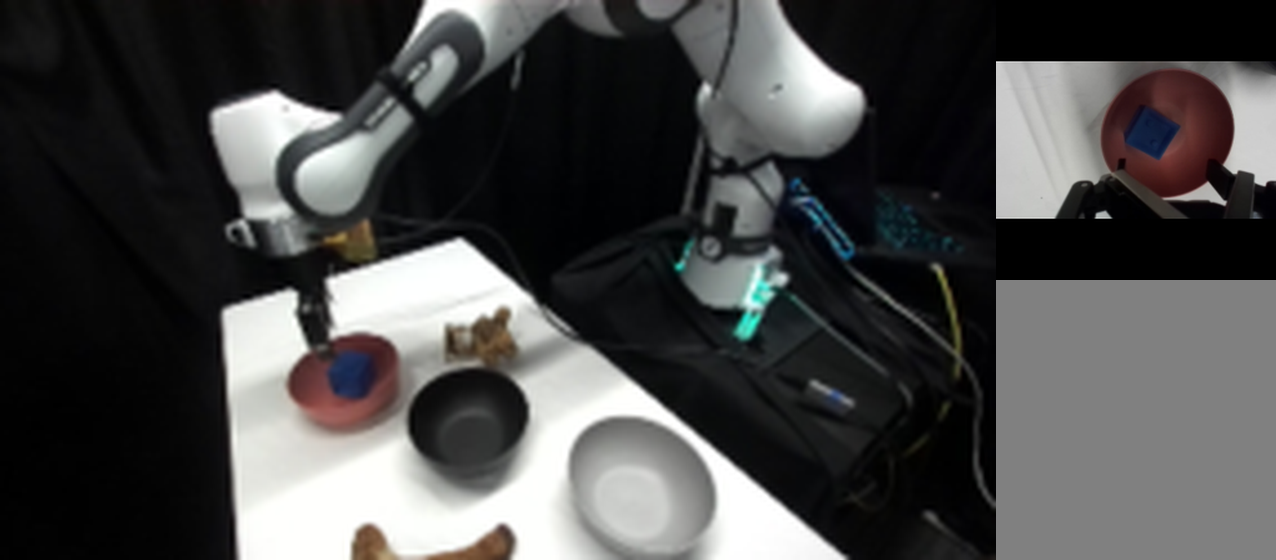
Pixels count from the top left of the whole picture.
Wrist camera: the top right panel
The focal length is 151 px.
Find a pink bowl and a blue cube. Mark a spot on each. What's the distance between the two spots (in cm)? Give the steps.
Pink bowl: pixel (1202, 119), depth ≈ 23.3 cm
Blue cube: pixel (1153, 131), depth ≈ 21.3 cm
Difference in the image plane ≈ 8.2 cm
Depth difference = 23.3 - 21.3 = 2.0 cm
Distance = √(difference in the image plane² + depth difference²) = √(8.2² + 2.0²) = 8.4 cm
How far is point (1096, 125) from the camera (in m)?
0.248
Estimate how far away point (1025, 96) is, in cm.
22.9
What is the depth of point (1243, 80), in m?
0.238
